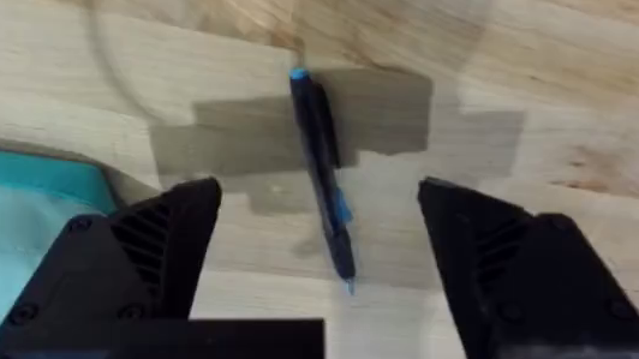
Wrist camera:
Given the point at column 384, row 192 and the point at column 185, row 30, return the one closer to the camera.
(1) the point at column 185, row 30
(2) the point at column 384, row 192
(1) the point at column 185, row 30
For this photo, is the point at column 258, row 240 or the point at column 113, row 138 closer to the camera?
(1) the point at column 258, row 240
(2) the point at column 113, row 138
(2) the point at column 113, row 138
Check: the point at column 491, row 172 nearer than 12 centimeters to camera?
(1) Yes
(2) No
(2) No
Along the viewing direction, how far away is the point at column 228, row 105?
(1) 11.7 centimeters
(2) 20.7 centimeters
(2) 20.7 centimeters
Tell me the distance from the viewpoint to the point at column 119, row 12.
(1) 18.1 centimeters
(2) 9.5 centimeters
(3) 34.5 centimeters
(1) 18.1 centimeters
